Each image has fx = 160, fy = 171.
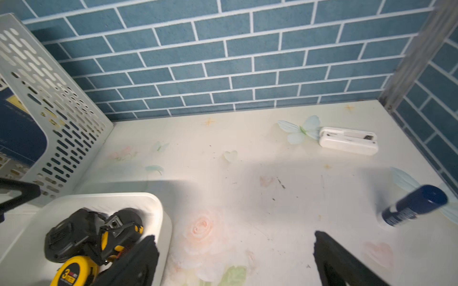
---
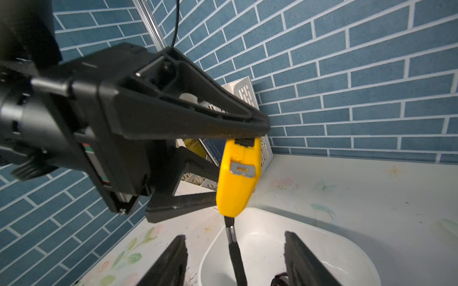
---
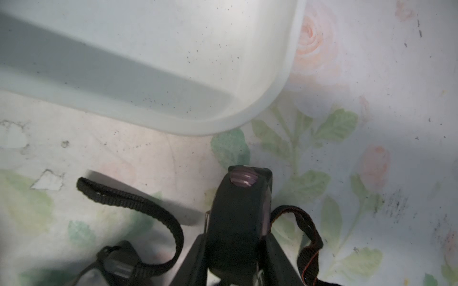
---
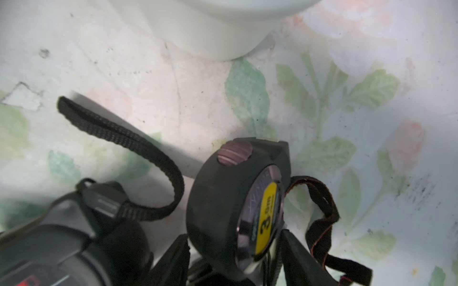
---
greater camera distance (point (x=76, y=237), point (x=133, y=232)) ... point (x=133, y=232)
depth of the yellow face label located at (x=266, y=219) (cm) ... 8.5
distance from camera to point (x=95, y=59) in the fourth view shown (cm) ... 9.2
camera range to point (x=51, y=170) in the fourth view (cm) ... 9.2
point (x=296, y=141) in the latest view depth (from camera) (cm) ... 12.5
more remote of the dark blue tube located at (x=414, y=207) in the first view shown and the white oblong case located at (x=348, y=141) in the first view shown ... white oblong case
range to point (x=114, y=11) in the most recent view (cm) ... 9.2
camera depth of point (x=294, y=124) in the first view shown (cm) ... 42.0
